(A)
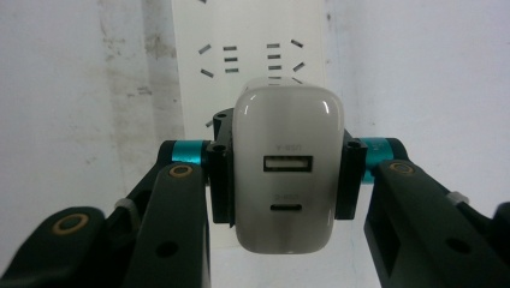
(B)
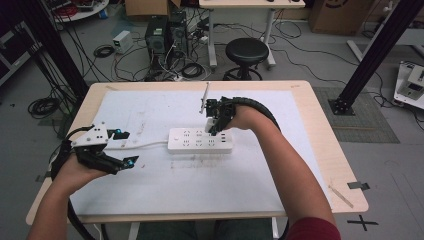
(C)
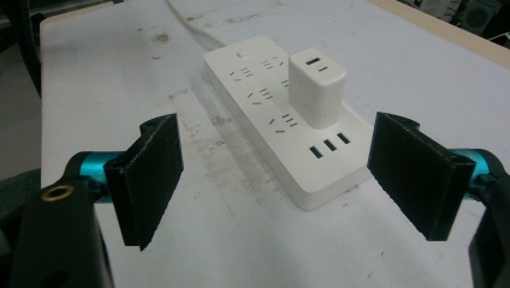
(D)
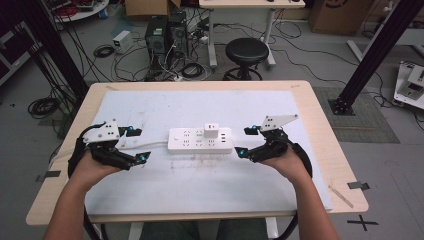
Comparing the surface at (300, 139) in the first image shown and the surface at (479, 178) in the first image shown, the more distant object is the surface at (479, 178) in the first image shown.
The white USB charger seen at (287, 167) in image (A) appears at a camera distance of 8.3 cm.
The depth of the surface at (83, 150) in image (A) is 17.4 cm.
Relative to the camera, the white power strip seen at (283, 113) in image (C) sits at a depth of 23.8 cm.
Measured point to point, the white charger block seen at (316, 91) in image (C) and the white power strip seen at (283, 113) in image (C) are 5.1 cm apart.
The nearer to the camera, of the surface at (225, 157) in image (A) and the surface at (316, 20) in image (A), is the surface at (225, 157) in image (A).
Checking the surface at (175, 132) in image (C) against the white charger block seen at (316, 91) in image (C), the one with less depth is the surface at (175, 132) in image (C).
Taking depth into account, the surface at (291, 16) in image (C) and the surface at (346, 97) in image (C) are 20.9 cm apart.
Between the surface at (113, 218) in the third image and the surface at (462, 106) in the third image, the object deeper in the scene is the surface at (462, 106) in the third image.
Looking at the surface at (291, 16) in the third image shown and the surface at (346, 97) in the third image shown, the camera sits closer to the surface at (346, 97) in the third image shown.
